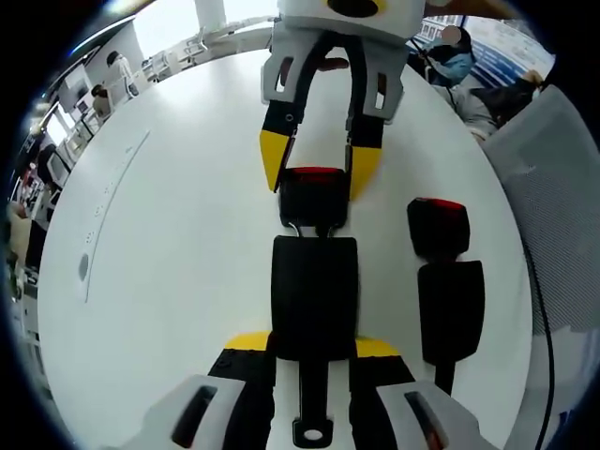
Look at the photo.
What's the depth of the surface at column 375, row 195 in this frame? Use centimeters. Leave out the unit. -> 16.5
If you measured from the camera, how much farther would the surface at column 472, row 217 be than the surface at column 201, row 330? Use centimeters. Leave out the unit. -> 3.8
Depth of the surface at column 175, row 230 from the viewer? Use centimeters. Leave out the unit. -> 15.3
